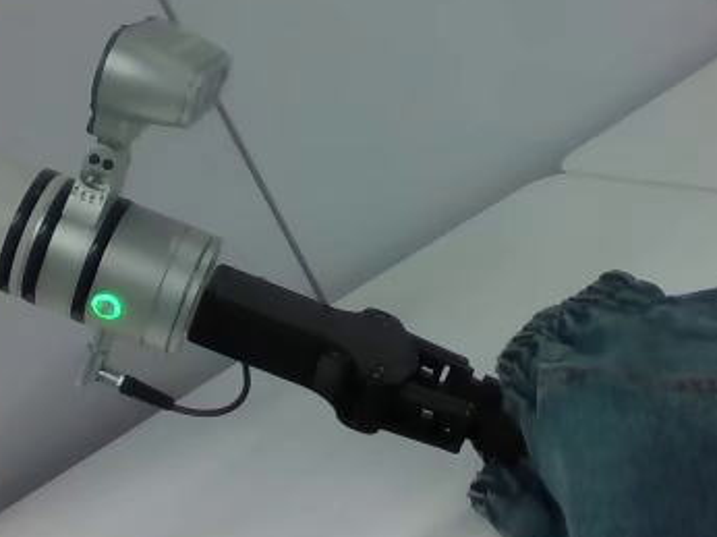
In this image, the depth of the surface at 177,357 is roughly 88.4 centimeters.
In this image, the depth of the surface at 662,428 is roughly 46.8 centimeters.
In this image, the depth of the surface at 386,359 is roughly 52.5 centimeters.
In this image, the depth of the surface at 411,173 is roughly 89.3 centimeters.
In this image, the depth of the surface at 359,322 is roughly 53.5 centimeters.
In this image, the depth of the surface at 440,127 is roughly 89.1 centimeters.
